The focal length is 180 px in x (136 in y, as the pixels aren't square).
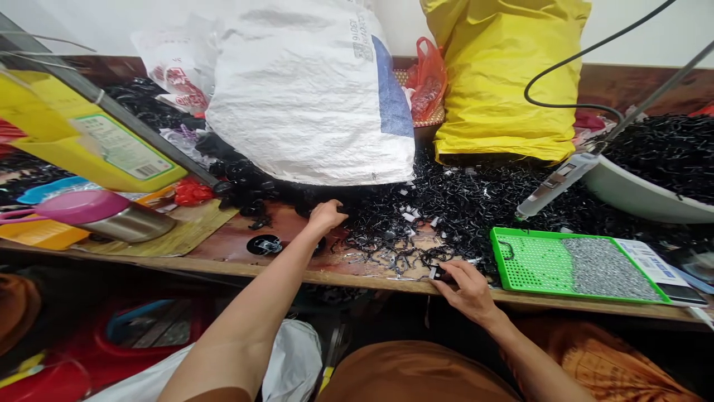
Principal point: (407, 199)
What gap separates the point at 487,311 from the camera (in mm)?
249

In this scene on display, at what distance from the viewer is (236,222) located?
1.340ft

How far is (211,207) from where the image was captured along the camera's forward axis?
0.42 m

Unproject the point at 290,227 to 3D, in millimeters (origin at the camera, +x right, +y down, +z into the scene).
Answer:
(-270, 87, 411)

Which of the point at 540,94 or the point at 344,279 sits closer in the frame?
the point at 344,279

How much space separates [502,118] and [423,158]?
0.777 ft

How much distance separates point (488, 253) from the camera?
34.7cm

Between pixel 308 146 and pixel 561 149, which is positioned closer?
pixel 308 146

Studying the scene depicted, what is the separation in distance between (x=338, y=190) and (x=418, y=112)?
0.36 meters

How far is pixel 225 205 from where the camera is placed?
42.9 cm

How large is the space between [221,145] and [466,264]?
0.66 metres

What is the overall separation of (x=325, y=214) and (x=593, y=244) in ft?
1.75

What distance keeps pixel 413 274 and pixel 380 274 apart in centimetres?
6.0

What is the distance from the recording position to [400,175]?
0.38 meters

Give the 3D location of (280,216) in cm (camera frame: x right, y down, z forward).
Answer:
(-30.7, 5.6, 43.2)

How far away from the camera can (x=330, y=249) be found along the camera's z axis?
1.185 ft

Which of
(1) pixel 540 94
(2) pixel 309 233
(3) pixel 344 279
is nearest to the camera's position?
(2) pixel 309 233

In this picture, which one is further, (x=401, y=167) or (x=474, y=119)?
(x=474, y=119)

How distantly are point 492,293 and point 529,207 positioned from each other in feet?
0.68

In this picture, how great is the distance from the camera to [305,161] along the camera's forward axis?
340 mm

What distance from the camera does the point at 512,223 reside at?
0.39m

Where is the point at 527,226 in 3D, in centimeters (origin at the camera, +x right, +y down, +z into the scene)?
(26.6, 7.9, 38.9)

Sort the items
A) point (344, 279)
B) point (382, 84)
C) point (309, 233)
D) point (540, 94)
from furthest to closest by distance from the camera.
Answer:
point (540, 94), point (382, 84), point (344, 279), point (309, 233)
